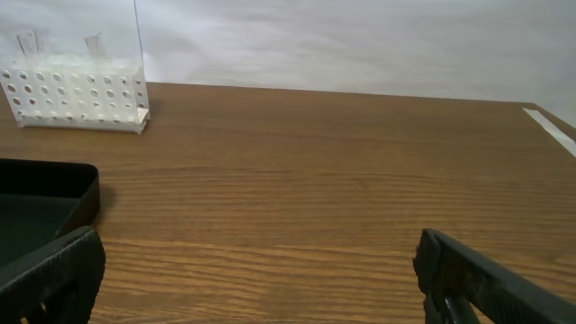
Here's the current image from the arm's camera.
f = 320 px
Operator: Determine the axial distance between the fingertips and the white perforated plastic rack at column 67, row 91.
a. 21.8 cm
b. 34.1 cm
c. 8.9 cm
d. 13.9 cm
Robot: b.
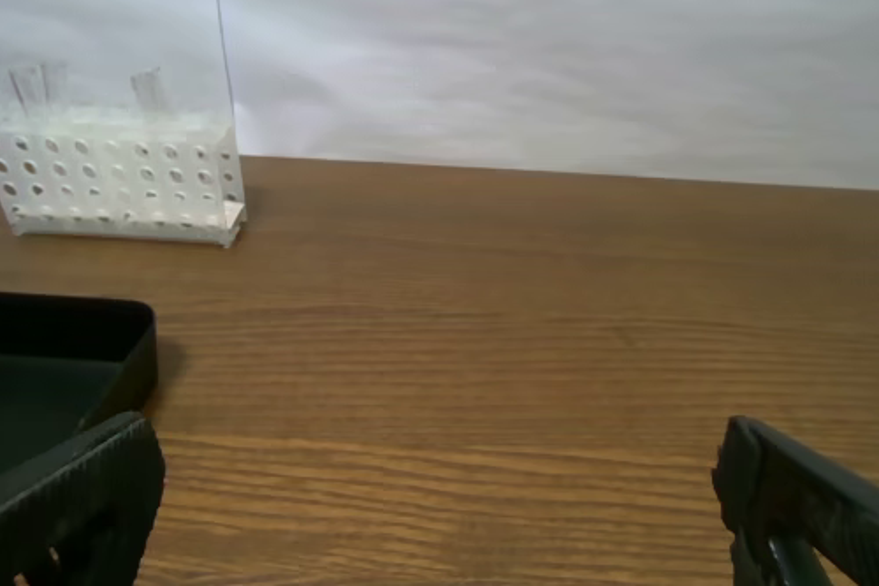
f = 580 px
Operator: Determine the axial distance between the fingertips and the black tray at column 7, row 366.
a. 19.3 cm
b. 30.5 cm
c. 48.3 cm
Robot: a.
